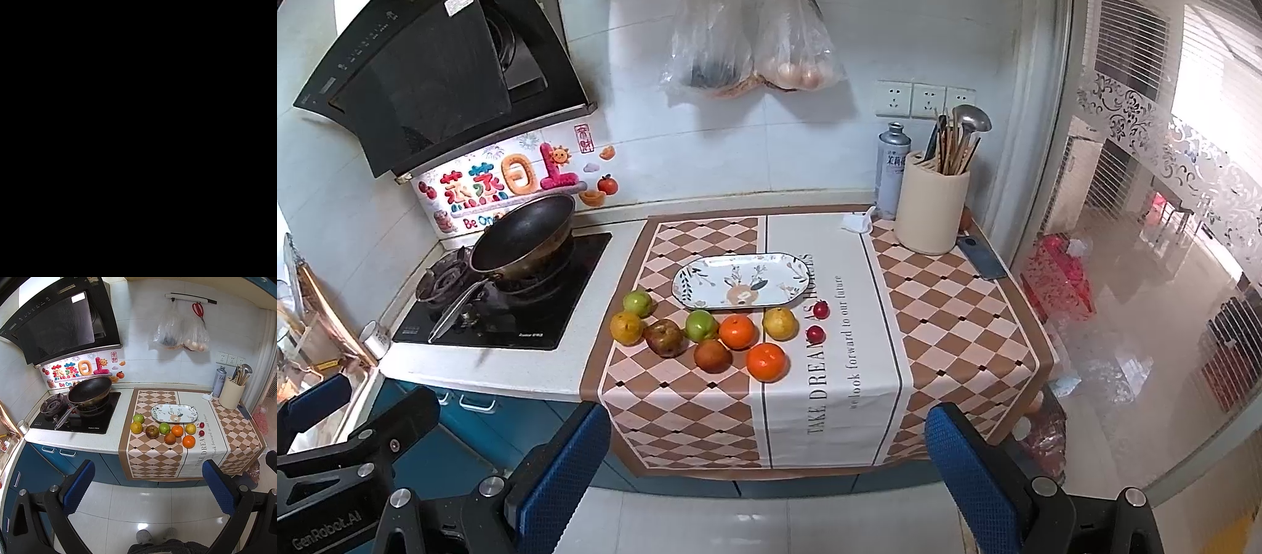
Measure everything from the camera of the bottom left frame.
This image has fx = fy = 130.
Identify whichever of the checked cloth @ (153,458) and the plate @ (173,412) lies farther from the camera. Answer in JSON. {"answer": "plate"}
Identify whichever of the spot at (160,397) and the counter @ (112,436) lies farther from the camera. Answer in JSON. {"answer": "spot at (160,397)"}
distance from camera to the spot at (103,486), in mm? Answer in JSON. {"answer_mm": 1173}
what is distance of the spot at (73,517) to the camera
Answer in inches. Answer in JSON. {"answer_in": 35.9}
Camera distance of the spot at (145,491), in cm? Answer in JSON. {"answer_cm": 111.8}
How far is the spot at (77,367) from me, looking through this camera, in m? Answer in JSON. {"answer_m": 0.937}
